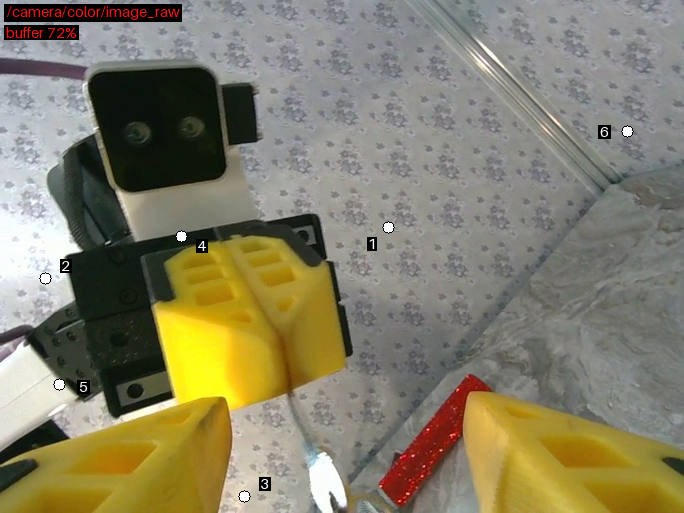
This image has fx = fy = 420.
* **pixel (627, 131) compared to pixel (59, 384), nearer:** Pixel (59, 384).
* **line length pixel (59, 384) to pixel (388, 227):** 21.3 in.
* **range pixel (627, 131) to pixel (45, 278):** 37.1 in.
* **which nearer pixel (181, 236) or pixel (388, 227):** Pixel (181, 236).
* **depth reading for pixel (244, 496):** 27.4 in.
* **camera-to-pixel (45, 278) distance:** 25.7 in.
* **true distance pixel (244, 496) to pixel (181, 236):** 26.9 in.
